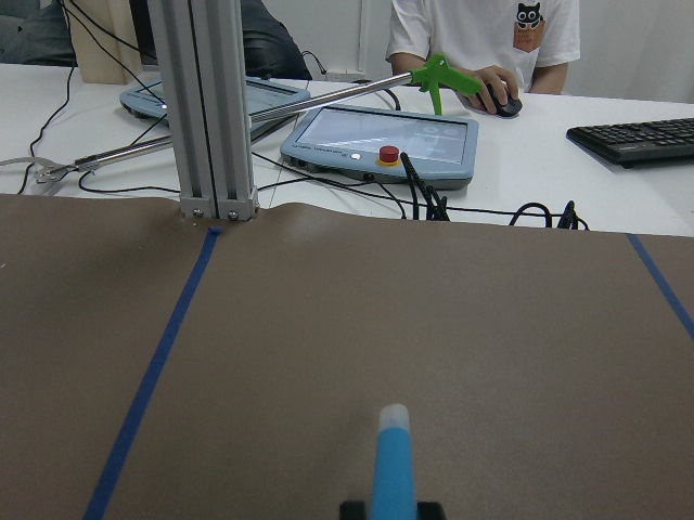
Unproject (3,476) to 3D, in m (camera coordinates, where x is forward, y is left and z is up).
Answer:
(0.278, 0.192, -0.122)

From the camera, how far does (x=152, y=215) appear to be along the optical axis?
0.482 m

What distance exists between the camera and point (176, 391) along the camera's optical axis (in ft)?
1.073

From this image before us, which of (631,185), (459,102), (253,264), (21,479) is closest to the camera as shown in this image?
(21,479)

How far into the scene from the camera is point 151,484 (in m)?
0.278

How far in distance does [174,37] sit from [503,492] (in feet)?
1.259

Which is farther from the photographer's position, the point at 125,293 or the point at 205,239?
the point at 205,239

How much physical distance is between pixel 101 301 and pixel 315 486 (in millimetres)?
225

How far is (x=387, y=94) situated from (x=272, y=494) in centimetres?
90.5

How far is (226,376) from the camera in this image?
1.110 feet

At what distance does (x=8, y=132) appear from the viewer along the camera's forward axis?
33.37 inches

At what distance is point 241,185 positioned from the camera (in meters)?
0.453

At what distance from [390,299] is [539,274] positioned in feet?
0.457

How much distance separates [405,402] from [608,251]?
0.274 meters

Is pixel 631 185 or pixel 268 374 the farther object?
pixel 631 185

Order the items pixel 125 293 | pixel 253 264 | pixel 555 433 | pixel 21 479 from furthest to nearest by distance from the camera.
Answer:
pixel 253 264 > pixel 125 293 > pixel 555 433 > pixel 21 479

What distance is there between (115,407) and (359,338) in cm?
16.9

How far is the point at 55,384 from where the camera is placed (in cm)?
32.8

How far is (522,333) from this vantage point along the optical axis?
38.4 cm

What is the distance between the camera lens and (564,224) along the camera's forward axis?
22.04 inches

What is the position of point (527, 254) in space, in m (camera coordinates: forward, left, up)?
(0.464, -0.167, 0.004)

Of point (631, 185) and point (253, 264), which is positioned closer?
point (253, 264)

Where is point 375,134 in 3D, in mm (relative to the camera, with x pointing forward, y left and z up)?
(837, -48, 207)
